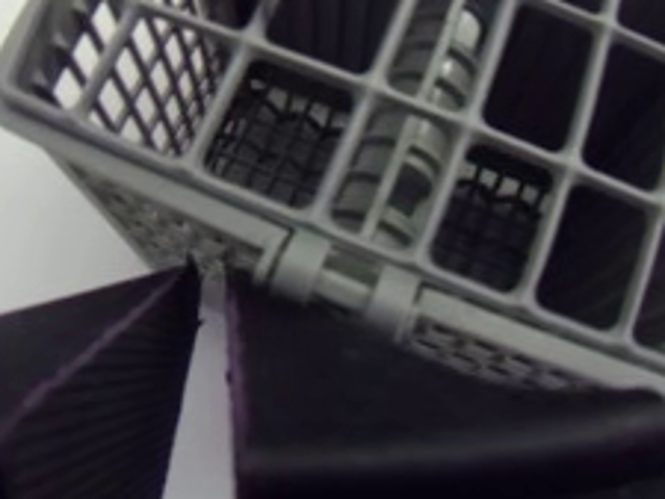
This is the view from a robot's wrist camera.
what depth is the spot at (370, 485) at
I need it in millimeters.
41 millimeters
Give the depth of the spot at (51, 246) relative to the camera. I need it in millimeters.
201 millimeters
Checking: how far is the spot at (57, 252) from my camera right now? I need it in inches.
7.9 inches
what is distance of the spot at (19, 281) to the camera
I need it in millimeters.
197 millimeters
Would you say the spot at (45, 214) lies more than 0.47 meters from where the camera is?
nope
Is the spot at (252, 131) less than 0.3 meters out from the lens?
yep
